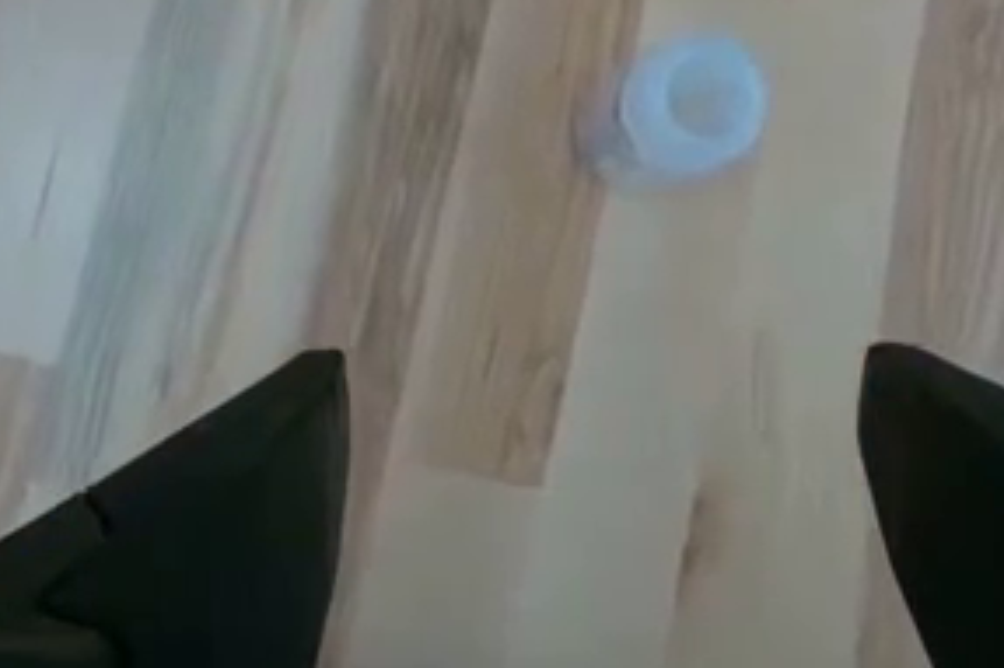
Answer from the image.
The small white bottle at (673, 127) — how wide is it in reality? 1.3 in
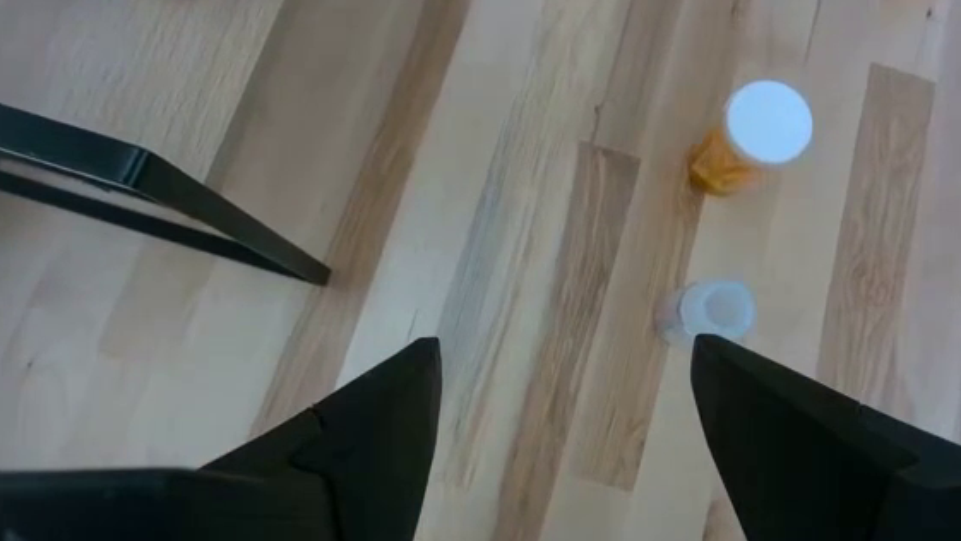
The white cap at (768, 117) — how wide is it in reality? 1.8 in
